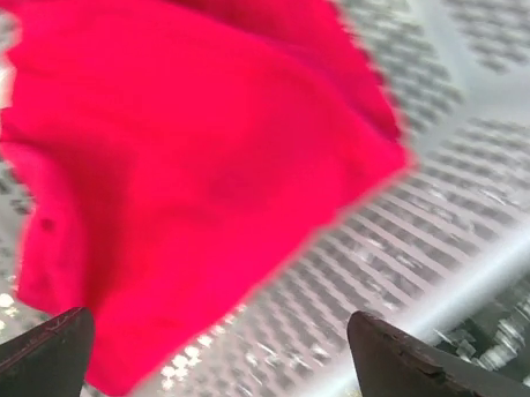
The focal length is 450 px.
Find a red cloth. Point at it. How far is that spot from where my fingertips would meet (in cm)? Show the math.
Where the fingertips would meet: at (221, 323), depth ≈ 14.9 cm
Red cloth: at (193, 125), depth ≈ 24.1 cm
Forward = object depth - fingertip depth = 24.1 - 14.9 = 9.2 cm
Right of the fingertips ≈ -1.6 cm
Down from the fingertips ≈ -9.4 cm
Straight-line distance = √(forward² + right² + down²) = √(9.2² + (-1.6)² + (-9.4)²) = 13.2 cm
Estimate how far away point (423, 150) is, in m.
0.260
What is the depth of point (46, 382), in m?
0.111
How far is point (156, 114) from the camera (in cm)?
23.9
